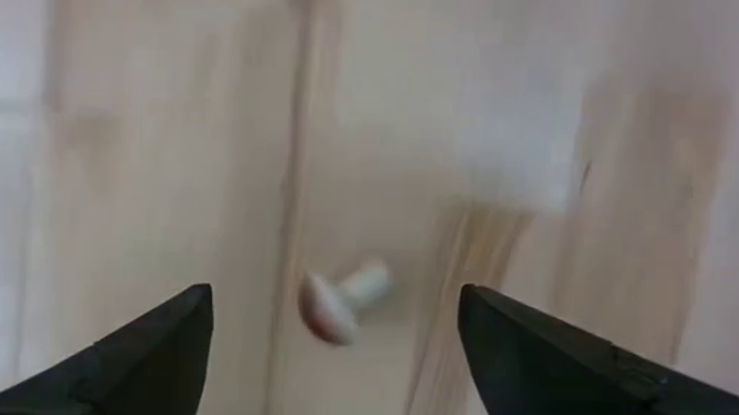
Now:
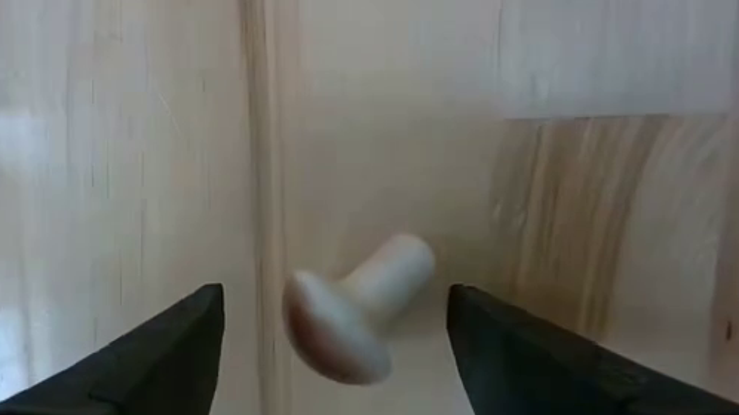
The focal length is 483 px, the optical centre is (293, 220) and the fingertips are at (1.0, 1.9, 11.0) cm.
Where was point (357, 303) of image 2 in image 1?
[345, 300]
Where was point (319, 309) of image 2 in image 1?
[324, 300]
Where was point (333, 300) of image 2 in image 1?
[332, 296]
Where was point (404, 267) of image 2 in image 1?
[375, 281]
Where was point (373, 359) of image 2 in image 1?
[352, 332]
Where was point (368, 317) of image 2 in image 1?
[351, 310]
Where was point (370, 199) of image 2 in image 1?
[358, 235]
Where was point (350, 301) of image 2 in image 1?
[342, 298]
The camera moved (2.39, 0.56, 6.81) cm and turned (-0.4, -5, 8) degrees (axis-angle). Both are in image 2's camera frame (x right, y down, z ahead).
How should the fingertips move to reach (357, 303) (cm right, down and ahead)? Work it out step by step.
Same point in image 1: (345, 300)
Lens distortion: small
Corrected for the turn = (345, 300) rotated by (0.4, 5, -8) degrees = (399, 287)
Shift in x = 399 - 357 = 42 px
Pixels from centre = 399 - 293 = 106 px
Depth = (focal length · move right - pixels from centre · move ahead) / shift = (483 · 2.39 - 106 · 6.81) / 42 = (1154.37 - 721.86) / 42 = 432.51 / 42 = 10.3 cm
Right of the camera = (x - centre x) · depth / focal length = (357 - 293) · 10.3 / 483 = 1.4 cm
Down from the camera = (y - centre y) · depth / focal length = (303 - 220) · 10.3 / 483 = 1.8 cm
From the fingertips = (right, down, depth) - fingertips = (1.4, 1.8, 10.3) - (1.0, 1.9, 11.0) = (0.4, -0.1, -0.7) cm
Between the fingers? yes
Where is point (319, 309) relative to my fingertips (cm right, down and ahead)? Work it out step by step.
Same point in image 1: (324, 300)
Lens distortion: small
Corrected for the turn = (324, 300) rotated by (0.4, 5, -8) degrees = (377, 289)
Shift in x = 377 - 319 = 58 px
Pixels from centre = 377 - 293 = 84 px
Depth = (focal length · move right - pixels from centre · move ahead) / shift = (483 · 2.39 - 84 · 6.81) / 58 = (1154.37 - 572.04) / 58 = 582.33 / 58 = 10.0 cm
Right of the camera = (x - centre x) · depth / focal length = (319 - 293) · 10.0 / 483 = 0.5 cm
Down from the camera = (y - centre y) · depth / focal length = (309 - 220) · 10.0 / 483 = 1.8 cm
From the fingertips = (right, down, depth) - fingertips = (0.5, 1.8, 10.0) - (1.0, 1.9, 11.0) = (-0.5, -0.1, -1.0) cm
Between the fingers? yes
